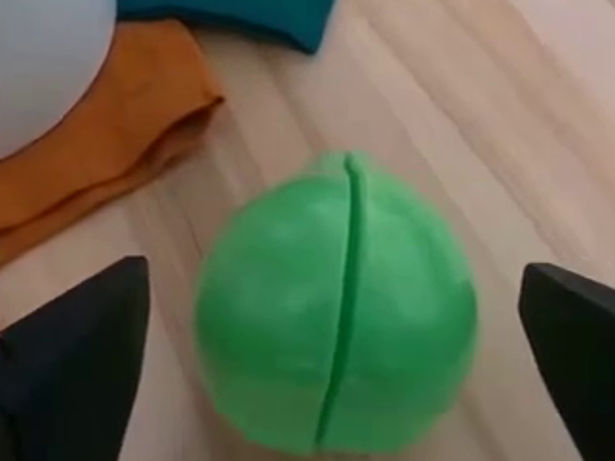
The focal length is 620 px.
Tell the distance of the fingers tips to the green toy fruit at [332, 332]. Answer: 0.020 m
